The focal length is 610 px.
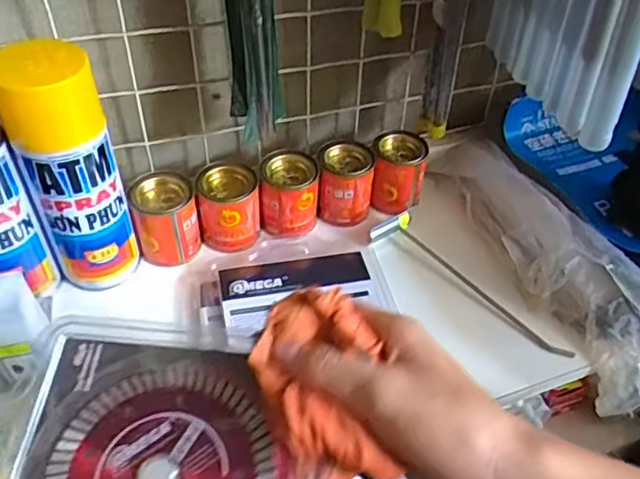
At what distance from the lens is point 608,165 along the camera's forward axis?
580 mm

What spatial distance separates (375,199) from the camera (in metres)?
0.619

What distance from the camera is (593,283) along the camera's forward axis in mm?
503

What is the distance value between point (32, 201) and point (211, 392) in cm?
25.3

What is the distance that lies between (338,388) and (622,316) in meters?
0.327

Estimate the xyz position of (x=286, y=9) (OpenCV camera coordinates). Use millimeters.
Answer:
(-30, -206, 545)

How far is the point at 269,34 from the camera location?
47.0 centimetres

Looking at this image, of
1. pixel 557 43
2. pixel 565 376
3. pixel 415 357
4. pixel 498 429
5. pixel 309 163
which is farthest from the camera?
pixel 309 163

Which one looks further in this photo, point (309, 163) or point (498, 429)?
point (309, 163)

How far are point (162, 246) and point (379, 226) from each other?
209 millimetres

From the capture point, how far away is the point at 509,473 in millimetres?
262

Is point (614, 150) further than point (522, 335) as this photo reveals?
Yes

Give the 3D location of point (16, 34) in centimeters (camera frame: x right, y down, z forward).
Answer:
(-23.8, -16.2, 49.4)

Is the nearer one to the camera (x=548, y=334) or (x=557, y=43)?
(x=557, y=43)

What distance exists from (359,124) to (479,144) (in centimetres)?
13.2

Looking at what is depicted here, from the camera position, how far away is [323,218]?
612mm

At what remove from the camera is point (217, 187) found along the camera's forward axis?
1.835ft

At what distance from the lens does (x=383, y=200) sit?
0.616 meters

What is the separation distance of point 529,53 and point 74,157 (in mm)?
365

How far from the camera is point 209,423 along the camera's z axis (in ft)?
1.021

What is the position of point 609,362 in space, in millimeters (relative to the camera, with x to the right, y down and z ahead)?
(245, 105, 502)

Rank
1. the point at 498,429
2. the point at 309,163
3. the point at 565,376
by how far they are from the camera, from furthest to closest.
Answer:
the point at 309,163, the point at 565,376, the point at 498,429

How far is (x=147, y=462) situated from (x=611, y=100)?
1.212ft
